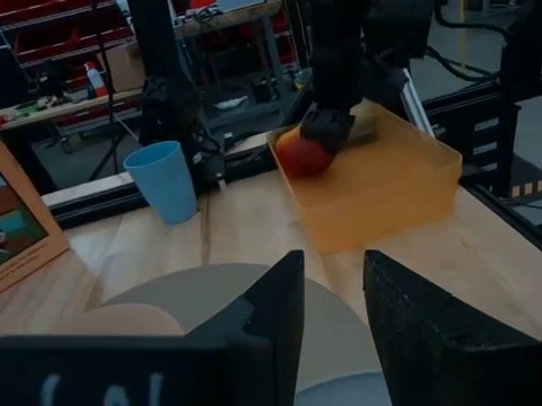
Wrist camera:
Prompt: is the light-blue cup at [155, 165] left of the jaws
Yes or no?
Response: yes

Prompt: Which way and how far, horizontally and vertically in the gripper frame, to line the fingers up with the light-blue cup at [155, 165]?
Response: Go 21.2cm to the left and 5.7cm down.

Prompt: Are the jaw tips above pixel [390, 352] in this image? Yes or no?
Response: Yes.

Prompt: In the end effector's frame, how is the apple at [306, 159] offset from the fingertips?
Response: It's 1.3cm to the left, 6.0cm down and 41.8cm forward.

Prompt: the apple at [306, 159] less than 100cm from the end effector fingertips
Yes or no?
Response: yes

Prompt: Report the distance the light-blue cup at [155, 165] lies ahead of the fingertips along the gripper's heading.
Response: The light-blue cup at [155, 165]: 37.3cm.

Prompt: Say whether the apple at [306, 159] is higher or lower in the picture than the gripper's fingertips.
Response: In the picture, the apple at [306, 159] appears higher than the gripper's fingertips.

